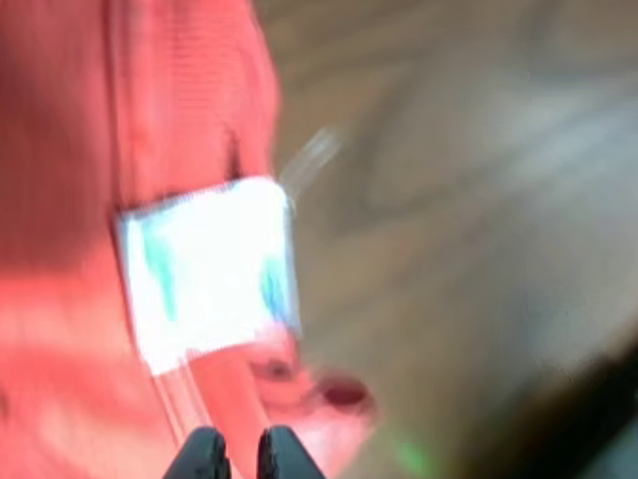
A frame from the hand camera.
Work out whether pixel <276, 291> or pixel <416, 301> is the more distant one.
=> pixel <416, 301>
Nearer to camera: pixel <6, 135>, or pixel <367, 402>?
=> pixel <6, 135>
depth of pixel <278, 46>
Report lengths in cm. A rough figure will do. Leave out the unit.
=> 17
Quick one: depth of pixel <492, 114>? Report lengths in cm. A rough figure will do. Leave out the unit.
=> 24
